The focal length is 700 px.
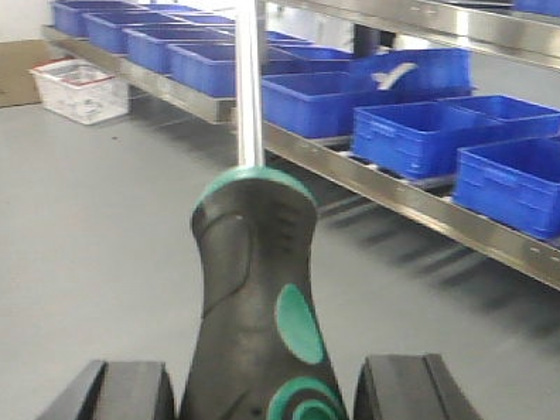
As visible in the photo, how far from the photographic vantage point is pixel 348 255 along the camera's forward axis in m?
2.412

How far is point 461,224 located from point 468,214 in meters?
0.039

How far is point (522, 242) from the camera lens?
71.31 inches

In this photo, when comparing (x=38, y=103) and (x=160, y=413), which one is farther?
(x=38, y=103)

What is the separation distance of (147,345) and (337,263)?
2.364ft

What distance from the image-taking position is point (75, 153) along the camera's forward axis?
3.258 metres

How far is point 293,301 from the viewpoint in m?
0.121

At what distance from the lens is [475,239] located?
191.1 cm

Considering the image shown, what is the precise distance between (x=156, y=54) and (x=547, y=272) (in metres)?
2.006

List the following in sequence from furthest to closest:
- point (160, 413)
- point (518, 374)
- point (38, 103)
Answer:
point (38, 103) → point (518, 374) → point (160, 413)

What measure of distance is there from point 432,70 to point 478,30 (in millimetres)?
989

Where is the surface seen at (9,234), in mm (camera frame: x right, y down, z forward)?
(-1000, 90, 2563)

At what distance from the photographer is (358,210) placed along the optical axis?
271.9 centimetres

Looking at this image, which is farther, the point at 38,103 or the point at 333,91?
the point at 38,103

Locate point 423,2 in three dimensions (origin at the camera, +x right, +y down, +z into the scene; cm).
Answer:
(37.0, -53.7, 183.6)

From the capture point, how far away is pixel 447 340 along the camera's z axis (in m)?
1.989

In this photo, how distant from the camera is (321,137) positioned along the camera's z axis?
8.097ft

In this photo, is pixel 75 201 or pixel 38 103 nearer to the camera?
pixel 75 201

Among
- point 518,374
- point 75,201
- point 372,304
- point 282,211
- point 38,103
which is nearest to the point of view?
point 282,211

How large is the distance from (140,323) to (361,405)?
2.040m

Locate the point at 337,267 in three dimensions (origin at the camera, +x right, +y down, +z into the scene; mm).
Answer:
(192, 196, 2346)

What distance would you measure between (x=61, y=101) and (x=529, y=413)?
282.5 cm

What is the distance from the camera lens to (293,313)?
0.388 feet
